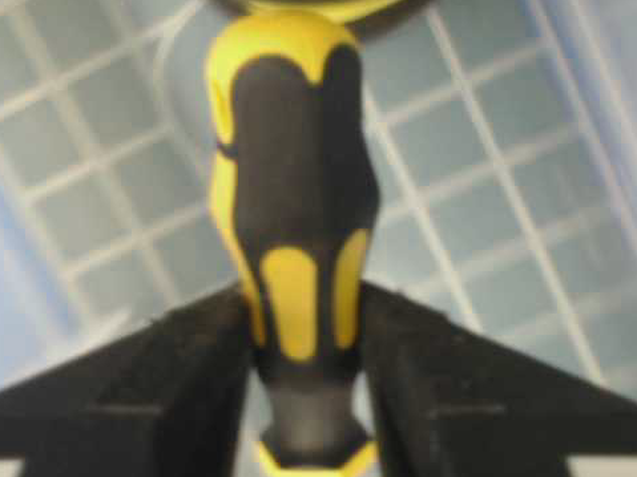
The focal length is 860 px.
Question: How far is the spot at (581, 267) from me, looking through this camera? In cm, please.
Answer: 25cm

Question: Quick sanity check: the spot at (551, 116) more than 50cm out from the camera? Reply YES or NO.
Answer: NO

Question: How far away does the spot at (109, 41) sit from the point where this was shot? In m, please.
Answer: 0.24m

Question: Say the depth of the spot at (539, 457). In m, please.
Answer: 0.08m

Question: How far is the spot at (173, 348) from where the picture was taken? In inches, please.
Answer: 4in

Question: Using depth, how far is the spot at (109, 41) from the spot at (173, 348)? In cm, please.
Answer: 15cm

